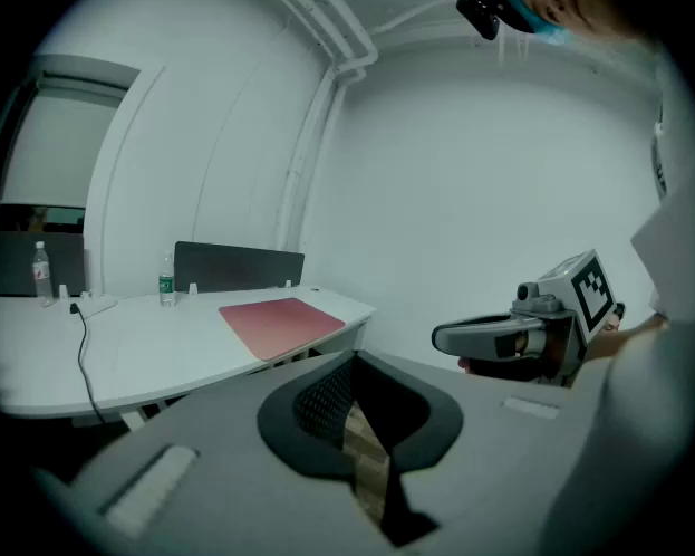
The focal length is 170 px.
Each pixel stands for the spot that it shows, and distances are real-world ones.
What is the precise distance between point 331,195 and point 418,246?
840 millimetres

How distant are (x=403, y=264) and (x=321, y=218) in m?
0.80

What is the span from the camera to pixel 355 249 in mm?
1236

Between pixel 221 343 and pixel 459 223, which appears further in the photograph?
pixel 459 223

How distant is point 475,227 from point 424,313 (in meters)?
0.61

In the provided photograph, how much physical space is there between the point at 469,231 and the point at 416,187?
1.466 ft

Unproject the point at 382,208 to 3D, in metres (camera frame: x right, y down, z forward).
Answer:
(0.242, -0.492, 1.114)

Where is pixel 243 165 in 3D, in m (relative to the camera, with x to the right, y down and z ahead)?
(-0.613, -0.652, 0.785)

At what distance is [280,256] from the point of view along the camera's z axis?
1046 millimetres

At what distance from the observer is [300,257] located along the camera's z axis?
46.58 inches

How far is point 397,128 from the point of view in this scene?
100.9 cm

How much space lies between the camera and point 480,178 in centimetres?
77.0

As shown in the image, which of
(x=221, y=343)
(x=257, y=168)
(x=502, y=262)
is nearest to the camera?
(x=221, y=343)

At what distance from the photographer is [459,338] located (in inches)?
5.05

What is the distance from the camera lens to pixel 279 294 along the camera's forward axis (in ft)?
3.29

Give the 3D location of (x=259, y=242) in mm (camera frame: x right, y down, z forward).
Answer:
(-585, -231, 1033)

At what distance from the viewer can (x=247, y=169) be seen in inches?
31.85

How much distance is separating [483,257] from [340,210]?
41.78 inches

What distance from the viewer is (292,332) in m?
0.62

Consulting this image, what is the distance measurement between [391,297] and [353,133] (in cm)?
144.7

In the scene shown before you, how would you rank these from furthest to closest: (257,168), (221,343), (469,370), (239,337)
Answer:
(257,168), (239,337), (221,343), (469,370)

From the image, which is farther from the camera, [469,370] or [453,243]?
[453,243]

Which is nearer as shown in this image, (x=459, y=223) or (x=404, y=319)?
(x=459, y=223)
